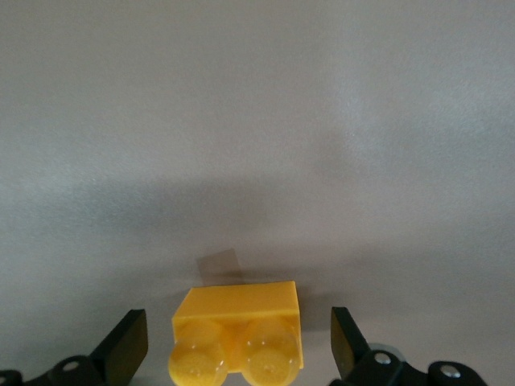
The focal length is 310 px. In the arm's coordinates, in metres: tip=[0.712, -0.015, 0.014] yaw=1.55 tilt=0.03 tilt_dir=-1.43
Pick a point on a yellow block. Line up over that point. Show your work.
Yellow block: at (231, 329)
Going straight down, the gripper lands at: (240, 314)
Error right in the picture ≈ -0.004 m
Error up in the picture ≈ -0.002 m
Picture right, in the arm's axes = (cos(yaw), sin(yaw)) = (cos(1.55), sin(1.55)) = (0.021, 1.000)
Picture up, in the arm's axes = (-sin(yaw), cos(yaw)) = (-1.000, 0.021)
Move = error right × picture right + error up × picture up = -0.004 × (0.021, 1.000) + (-0.002) × (-1.000, 0.021) = (0.002, -0.004) m
Target = tip + move = (0.712, -0.015) + (0.002, -0.004) = (0.714, -0.019) m
Distance to move = √(0.002² + (-0.004)²) = 0.004 m
Lined up before moving (within 0.02 m)? 0.004 < 0.02, so yes
